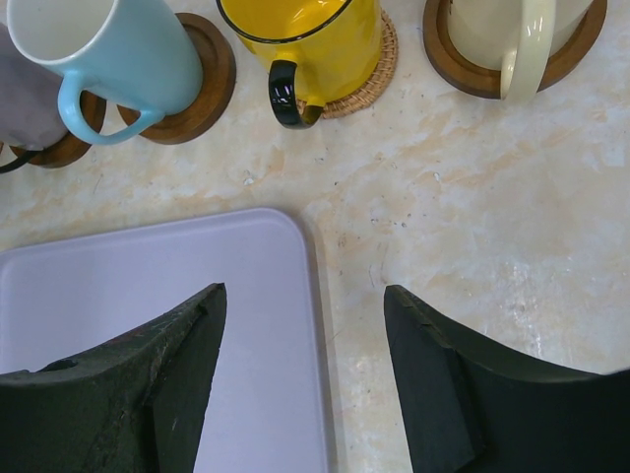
How far into the scene is pixel (x=478, y=351), counting from the camera? Report lengths in cm. No need to be exact.
=> 8
Estimate how far from the lens pixel (x=348, y=331) is. Report lengths in cm. No need to be exact.
=> 26
how far pixel (x=610, y=195) from pixel (x=348, y=331)
Report lengths in cm. No need to be exact.
=> 18
At what distance from the camera does pixel (x=234, y=40) appear? Report lengths in cm. No need to be exact.
=> 31
